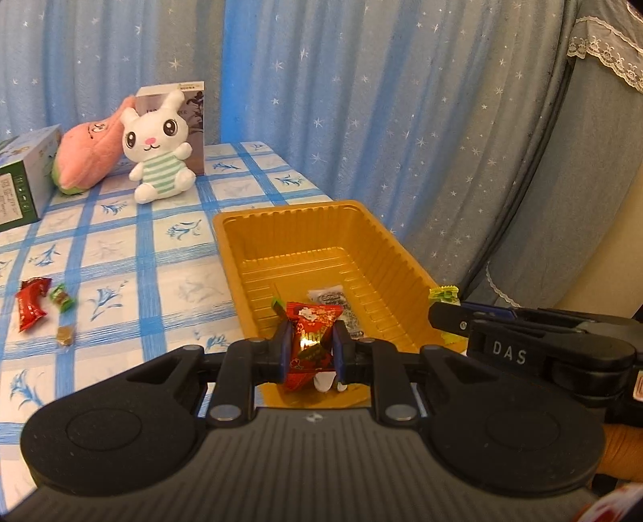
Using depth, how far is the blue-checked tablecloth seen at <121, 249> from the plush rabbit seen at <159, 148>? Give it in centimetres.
18.3 cm

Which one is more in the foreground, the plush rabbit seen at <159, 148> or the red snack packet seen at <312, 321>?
the red snack packet

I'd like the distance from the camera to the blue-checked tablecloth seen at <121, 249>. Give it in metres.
0.380 m

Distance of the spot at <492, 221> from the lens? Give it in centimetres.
110.3 cm

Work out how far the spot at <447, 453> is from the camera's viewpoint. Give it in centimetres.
4.4 cm

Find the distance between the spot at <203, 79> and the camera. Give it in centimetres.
62.0 cm

